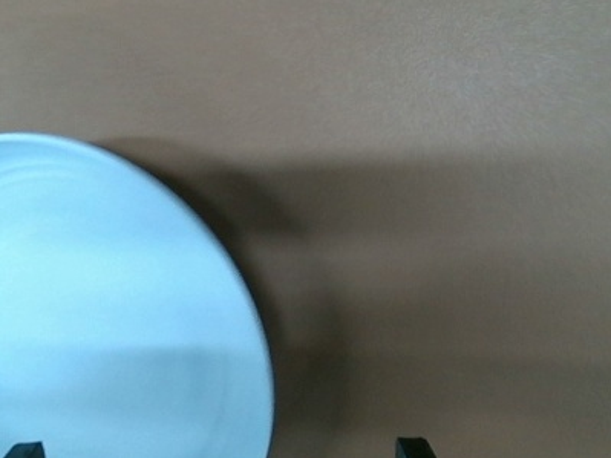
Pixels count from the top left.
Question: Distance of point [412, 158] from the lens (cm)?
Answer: 22.8 cm.

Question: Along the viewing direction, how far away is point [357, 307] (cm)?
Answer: 24.1 cm.

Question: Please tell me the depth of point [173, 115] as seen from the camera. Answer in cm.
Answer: 24.4 cm.

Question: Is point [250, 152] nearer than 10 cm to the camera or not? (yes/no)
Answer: No.

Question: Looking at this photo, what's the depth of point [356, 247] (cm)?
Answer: 23.7 cm.

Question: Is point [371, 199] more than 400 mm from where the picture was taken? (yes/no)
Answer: No.

